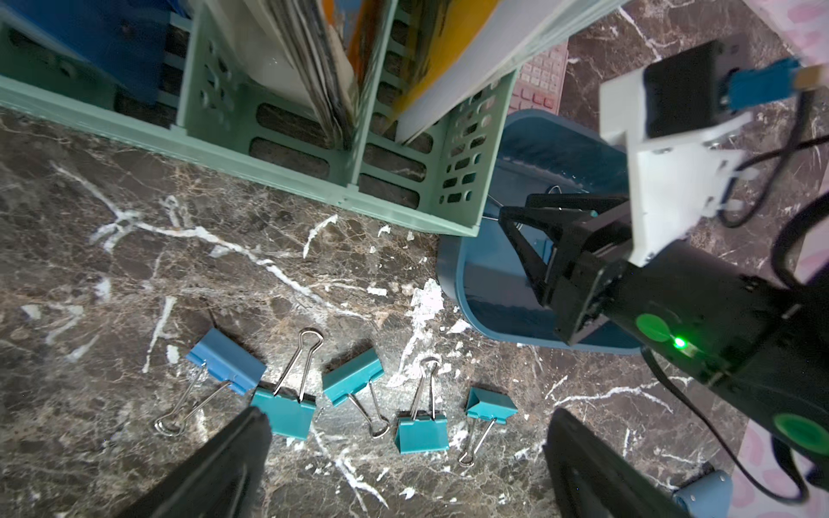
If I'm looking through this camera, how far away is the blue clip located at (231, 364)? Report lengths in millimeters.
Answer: ~212 mm
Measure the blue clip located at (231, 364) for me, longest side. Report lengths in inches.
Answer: ~2.0 in
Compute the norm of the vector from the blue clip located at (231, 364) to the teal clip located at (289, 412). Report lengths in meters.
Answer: ~0.061 m
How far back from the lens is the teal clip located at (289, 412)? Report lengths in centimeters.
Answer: ~23.7 cm
